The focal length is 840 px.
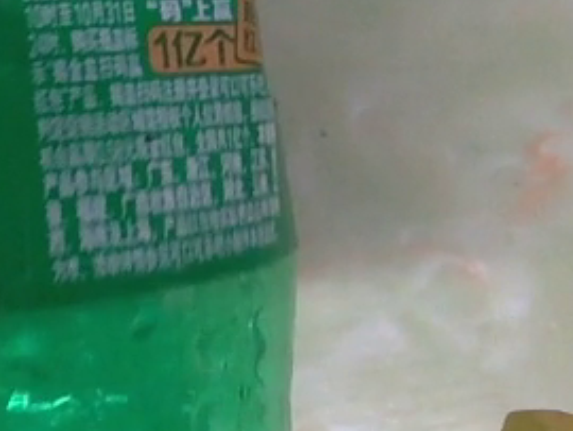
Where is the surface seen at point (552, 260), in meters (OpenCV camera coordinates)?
(0.045, 0.007, 0.155)

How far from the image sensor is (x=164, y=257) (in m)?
0.08

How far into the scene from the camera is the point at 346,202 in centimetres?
14.3

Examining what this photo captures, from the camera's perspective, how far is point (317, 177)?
141mm

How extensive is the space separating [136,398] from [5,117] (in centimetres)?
3.0

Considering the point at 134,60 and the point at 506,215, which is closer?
the point at 134,60

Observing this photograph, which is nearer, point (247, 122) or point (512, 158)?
point (247, 122)

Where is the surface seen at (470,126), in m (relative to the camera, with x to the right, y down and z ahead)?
(0.031, -0.015, 0.148)

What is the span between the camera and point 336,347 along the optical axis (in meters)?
0.15

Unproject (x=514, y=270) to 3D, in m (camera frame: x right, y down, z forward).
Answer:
(0.039, 0.009, 0.153)

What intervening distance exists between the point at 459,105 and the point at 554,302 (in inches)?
1.53

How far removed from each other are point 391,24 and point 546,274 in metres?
0.05

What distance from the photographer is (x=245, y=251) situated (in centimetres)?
8.3

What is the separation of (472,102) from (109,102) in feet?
0.29

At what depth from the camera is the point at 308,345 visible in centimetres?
14.5

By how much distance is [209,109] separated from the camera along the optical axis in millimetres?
78

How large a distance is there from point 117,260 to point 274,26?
72mm

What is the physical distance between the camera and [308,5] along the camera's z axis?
137 millimetres

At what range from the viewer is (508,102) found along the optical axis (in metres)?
0.15

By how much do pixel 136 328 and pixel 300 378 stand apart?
0.07 metres

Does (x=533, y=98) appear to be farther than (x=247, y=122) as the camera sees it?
Yes
